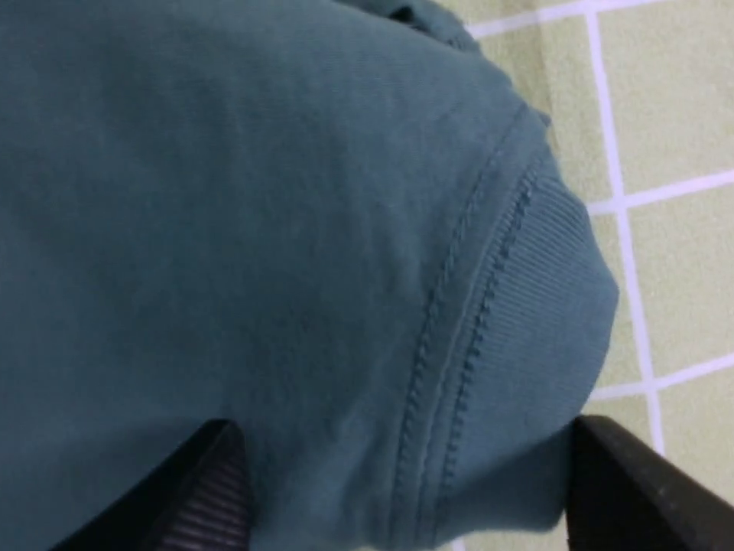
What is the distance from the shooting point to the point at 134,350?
114mm

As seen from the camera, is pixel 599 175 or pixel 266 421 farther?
pixel 599 175

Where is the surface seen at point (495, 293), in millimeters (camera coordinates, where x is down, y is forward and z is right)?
(3, 103, 19)

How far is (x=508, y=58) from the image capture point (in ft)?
0.453

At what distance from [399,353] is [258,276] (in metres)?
0.025

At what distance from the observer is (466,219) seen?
102 mm

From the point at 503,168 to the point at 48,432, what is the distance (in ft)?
0.283

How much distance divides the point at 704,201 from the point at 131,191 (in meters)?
0.113

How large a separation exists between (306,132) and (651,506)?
69 mm

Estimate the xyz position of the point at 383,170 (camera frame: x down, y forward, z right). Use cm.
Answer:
(-1.6, 10.3, 0.2)

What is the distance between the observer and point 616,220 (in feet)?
0.473

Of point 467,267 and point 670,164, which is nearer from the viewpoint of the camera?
point 467,267

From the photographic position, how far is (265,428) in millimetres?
110

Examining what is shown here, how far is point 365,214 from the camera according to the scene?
103 mm

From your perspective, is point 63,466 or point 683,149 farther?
point 683,149

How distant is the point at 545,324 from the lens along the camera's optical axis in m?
0.107

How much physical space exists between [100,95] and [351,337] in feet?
0.177

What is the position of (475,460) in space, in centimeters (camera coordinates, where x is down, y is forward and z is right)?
(2.8, 10.5, 1.7)

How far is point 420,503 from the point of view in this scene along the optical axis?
10.5 centimetres

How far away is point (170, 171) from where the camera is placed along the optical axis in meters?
0.109
